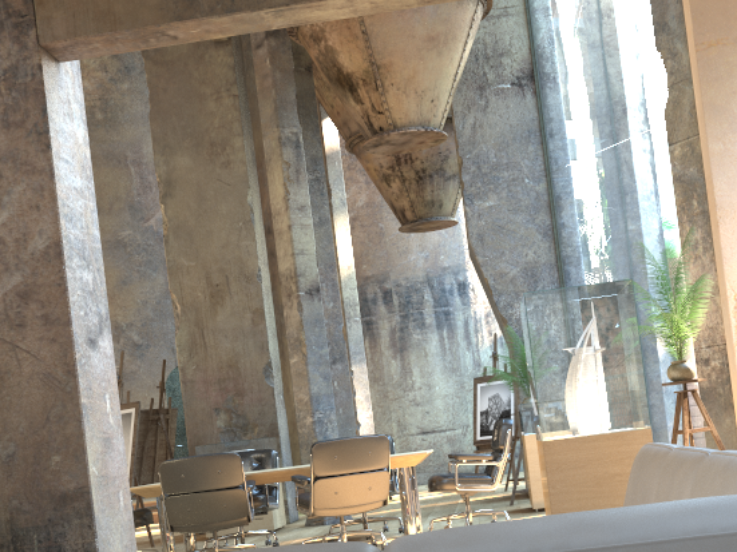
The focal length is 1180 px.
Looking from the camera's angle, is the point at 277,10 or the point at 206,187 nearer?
the point at 277,10

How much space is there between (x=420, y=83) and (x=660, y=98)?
18.6 ft

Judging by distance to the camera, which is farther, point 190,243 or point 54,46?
point 190,243

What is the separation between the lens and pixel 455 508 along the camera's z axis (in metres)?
12.6

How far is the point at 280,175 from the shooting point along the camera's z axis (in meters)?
13.0

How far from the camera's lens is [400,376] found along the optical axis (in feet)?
65.4

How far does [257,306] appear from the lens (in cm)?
1373

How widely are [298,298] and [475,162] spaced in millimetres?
2469

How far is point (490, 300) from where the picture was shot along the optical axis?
13.7 metres

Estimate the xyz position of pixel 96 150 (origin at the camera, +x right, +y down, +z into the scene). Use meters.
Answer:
(-4.76, -2.17, 21.08)

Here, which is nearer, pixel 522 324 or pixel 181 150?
pixel 522 324

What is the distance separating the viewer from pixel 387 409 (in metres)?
19.9

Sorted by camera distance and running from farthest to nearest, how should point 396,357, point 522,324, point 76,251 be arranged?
point 396,357
point 522,324
point 76,251

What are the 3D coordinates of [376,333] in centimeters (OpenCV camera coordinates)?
(14, 99, 2008)

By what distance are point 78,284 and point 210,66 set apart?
761 cm

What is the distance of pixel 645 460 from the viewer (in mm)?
3384

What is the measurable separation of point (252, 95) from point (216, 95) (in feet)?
26.3

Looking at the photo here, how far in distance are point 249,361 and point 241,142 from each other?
8.39ft

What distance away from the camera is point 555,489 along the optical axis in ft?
20.8

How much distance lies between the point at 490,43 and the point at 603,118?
35137 millimetres

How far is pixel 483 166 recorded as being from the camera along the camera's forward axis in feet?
43.2

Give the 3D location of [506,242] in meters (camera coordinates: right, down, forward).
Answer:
(1.51, -0.36, 13.02)

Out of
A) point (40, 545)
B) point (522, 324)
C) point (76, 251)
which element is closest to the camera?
point (40, 545)
